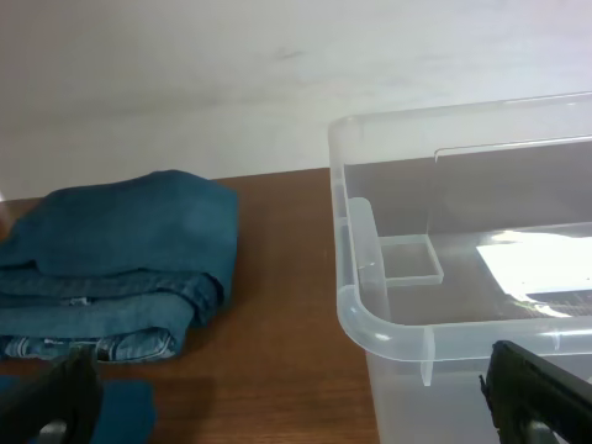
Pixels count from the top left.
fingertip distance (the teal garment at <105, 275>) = 0.312 meters.
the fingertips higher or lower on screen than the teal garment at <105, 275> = Lower.
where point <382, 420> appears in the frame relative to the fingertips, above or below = Below.
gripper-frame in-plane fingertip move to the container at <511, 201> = 0.214 meters right, 0.084 meters down.
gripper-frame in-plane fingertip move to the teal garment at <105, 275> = 0.171 meters left, 0.127 meters down.
